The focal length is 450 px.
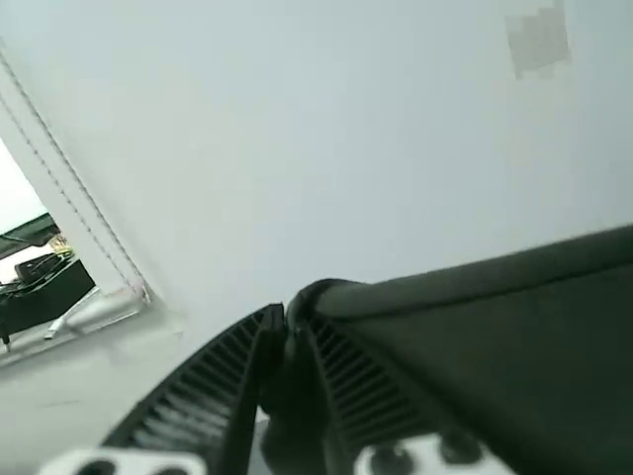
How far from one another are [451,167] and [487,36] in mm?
139

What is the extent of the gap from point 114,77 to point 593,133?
20.43 inches

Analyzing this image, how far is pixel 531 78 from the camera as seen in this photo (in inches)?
19.14

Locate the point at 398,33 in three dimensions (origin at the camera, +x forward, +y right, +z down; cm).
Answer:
(46.0, 9.2, -20.4)

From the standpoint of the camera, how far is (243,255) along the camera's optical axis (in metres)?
0.53

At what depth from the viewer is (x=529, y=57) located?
0.48m

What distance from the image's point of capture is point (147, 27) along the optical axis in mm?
438

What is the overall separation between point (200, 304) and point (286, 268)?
11.2 centimetres

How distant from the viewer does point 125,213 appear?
494mm

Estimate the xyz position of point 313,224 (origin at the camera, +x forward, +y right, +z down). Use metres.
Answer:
(0.521, 0.006, -0.011)

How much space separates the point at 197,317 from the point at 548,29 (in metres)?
0.50

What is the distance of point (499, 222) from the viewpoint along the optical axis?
0.54 m

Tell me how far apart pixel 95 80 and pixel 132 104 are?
0.130 ft

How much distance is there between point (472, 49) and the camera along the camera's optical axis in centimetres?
47.2

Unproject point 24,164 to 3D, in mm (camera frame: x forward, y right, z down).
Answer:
(456, -286, -69)

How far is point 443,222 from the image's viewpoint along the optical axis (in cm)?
53.5

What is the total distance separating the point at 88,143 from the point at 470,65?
0.41m

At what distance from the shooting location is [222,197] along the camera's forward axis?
0.50m
